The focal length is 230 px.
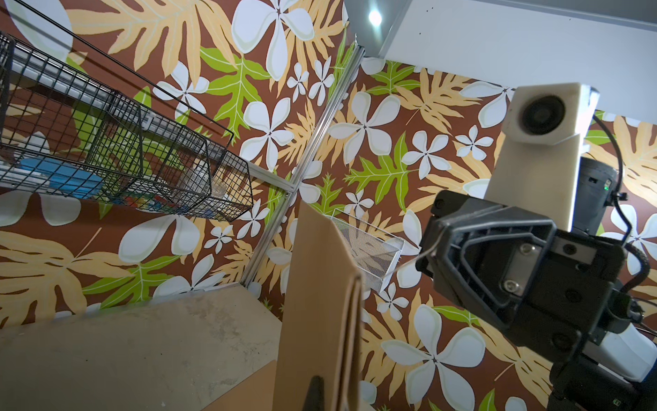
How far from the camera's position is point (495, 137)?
664mm

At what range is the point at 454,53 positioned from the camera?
765 mm

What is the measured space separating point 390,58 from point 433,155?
390 millimetres

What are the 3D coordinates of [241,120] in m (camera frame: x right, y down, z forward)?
(-0.217, -0.198, 0.583)

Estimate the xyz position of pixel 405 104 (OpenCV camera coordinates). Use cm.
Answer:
(25.7, -31.4, 78.0)

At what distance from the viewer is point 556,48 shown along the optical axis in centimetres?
66.6

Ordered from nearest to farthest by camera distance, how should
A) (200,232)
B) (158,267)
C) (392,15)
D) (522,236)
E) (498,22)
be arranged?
1. (522,236)
2. (158,267)
3. (200,232)
4. (498,22)
5. (392,15)

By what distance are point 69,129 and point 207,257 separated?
437 millimetres

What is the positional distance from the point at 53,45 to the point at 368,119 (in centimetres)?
73.0

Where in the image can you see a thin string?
(410, 261)

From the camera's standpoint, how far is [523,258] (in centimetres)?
13.6

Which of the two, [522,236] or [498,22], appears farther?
[498,22]

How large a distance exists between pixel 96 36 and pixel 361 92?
0.713m

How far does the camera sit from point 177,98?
439mm

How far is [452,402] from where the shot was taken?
62.0 centimetres

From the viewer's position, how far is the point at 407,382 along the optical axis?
2.187 feet

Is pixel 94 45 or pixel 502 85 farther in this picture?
pixel 502 85

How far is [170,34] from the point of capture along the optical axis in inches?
15.35
